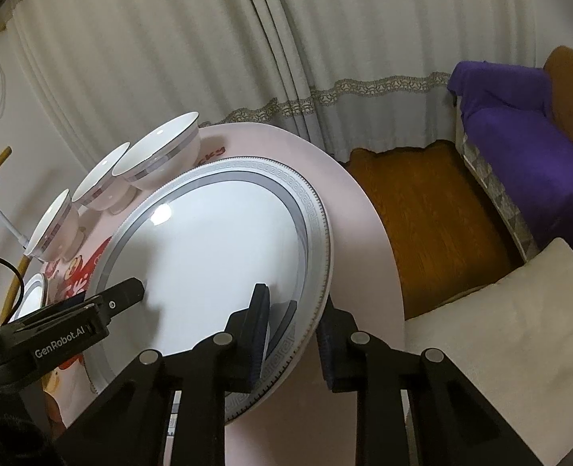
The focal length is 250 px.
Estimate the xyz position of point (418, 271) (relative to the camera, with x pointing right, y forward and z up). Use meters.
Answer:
(0.447, 0.745, -0.131)

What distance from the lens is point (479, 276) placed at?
647 mm

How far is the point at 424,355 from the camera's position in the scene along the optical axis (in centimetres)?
6.4

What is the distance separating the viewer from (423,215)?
34.42 inches

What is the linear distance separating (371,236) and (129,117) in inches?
53.63

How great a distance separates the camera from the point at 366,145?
112.6 cm

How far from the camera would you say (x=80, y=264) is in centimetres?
24.0

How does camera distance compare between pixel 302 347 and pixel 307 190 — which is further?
pixel 307 190

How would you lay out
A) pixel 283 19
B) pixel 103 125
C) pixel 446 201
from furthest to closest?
pixel 103 125 > pixel 446 201 > pixel 283 19

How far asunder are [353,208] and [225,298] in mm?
100

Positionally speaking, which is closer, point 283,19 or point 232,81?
point 283,19

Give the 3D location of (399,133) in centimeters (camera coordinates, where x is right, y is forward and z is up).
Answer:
(55.2, 105.4, 48.7)

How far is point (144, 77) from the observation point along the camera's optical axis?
0.839 meters

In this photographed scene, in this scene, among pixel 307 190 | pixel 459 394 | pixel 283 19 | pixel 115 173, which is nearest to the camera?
pixel 459 394

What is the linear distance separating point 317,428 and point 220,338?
6.6 cm

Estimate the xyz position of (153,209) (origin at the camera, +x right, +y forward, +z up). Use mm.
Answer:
(-115, 191, 20)

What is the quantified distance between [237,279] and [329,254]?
0.061 m

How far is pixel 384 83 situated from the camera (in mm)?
869

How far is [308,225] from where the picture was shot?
0.403 ft

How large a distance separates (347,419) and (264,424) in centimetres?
4.0

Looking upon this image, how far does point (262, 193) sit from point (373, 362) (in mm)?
125

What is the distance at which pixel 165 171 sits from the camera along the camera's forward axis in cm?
20.5

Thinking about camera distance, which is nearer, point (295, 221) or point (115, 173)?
point (295, 221)
